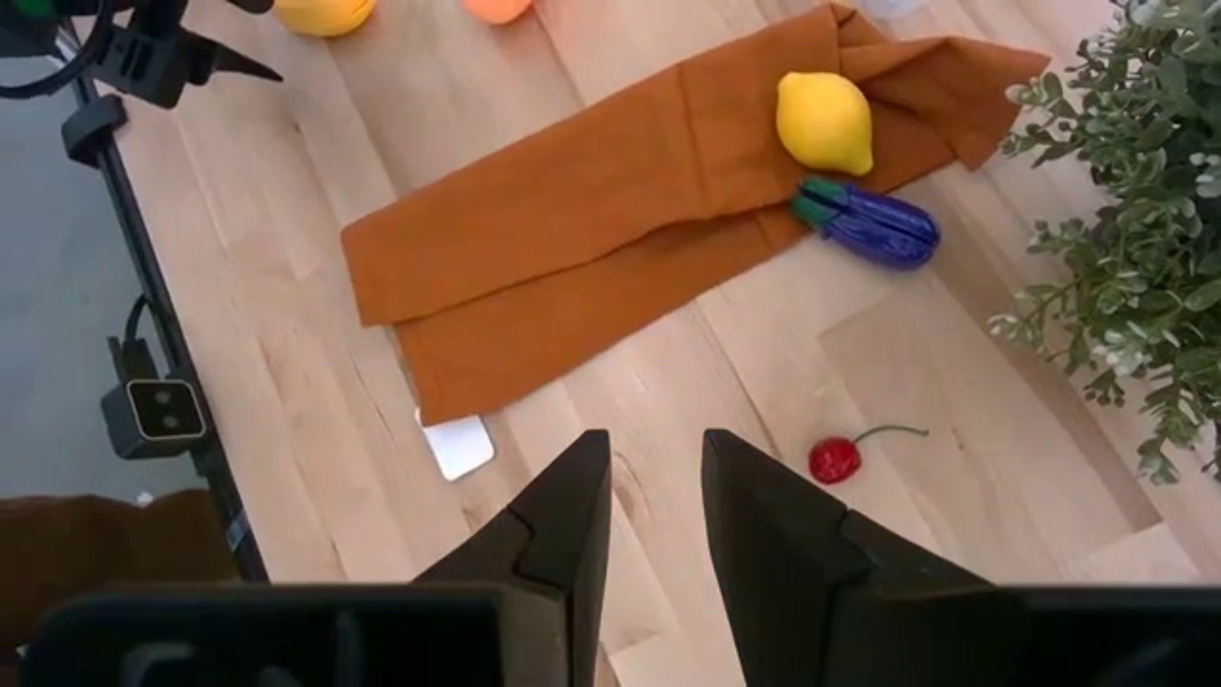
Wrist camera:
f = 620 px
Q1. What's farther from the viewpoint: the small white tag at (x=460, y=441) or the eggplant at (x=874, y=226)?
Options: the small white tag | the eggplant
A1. the small white tag

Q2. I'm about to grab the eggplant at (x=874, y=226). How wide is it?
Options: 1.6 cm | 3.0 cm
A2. 3.0 cm

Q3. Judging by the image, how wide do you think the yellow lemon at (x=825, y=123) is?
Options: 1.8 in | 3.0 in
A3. 1.8 in

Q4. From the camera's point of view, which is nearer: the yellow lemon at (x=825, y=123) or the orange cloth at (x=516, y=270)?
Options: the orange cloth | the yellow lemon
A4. the yellow lemon

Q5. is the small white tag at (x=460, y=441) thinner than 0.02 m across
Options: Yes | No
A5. No

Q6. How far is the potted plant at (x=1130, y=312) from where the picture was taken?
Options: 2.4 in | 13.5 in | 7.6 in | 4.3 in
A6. 7.6 in

